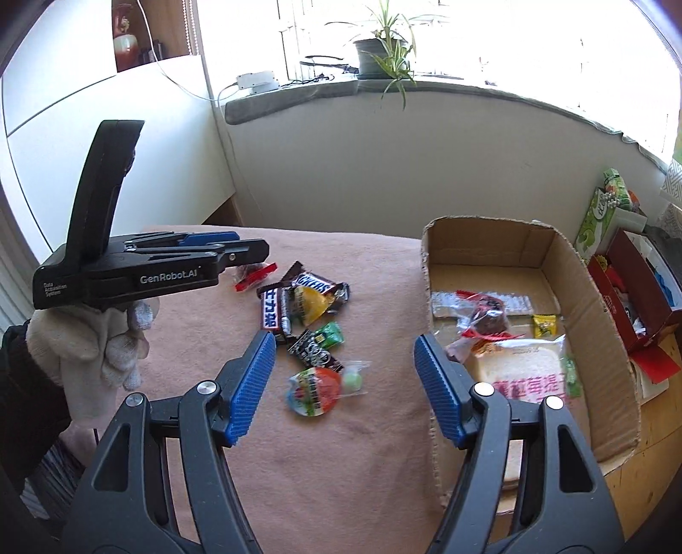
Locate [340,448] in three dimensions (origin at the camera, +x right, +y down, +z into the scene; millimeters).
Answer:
(-2, 132, 160)

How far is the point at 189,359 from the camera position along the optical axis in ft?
0.752

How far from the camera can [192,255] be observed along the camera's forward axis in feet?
0.425

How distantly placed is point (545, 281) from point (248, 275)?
1.137 feet

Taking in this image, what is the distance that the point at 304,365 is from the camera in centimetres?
21.8

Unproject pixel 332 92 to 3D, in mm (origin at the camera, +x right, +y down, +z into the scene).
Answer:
(-25, -438, 547)

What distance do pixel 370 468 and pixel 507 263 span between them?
0.259 meters

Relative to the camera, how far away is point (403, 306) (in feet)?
0.835

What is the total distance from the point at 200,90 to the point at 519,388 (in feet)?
3.036

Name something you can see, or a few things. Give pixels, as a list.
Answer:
- cardboard box (605, 324)

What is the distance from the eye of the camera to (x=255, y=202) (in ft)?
2.770

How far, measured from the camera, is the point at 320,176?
0.720 meters

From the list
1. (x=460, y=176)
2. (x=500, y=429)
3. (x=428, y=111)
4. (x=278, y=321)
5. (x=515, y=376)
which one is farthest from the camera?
(x=460, y=176)

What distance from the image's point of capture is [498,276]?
10.28 inches

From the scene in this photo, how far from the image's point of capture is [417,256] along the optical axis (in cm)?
30.4

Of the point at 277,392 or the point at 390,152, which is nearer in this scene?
the point at 277,392

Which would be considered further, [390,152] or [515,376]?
[390,152]

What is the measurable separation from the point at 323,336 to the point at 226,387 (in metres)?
0.158
